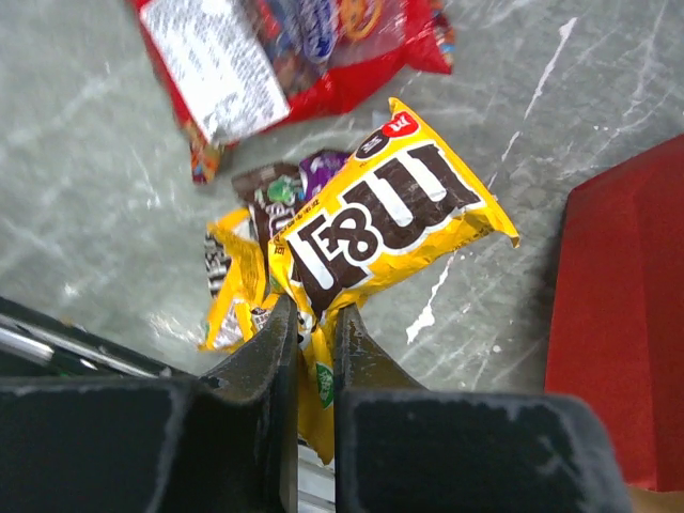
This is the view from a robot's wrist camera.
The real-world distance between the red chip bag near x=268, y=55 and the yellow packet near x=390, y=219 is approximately 20.7cm.
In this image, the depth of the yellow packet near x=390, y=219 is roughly 12.1cm.
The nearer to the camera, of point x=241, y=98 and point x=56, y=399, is point x=56, y=399.
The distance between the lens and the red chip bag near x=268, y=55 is 27.5cm.
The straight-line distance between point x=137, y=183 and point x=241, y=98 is 11.4cm.
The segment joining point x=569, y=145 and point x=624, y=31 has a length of 11.5cm.
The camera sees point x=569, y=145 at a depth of 38.4cm.
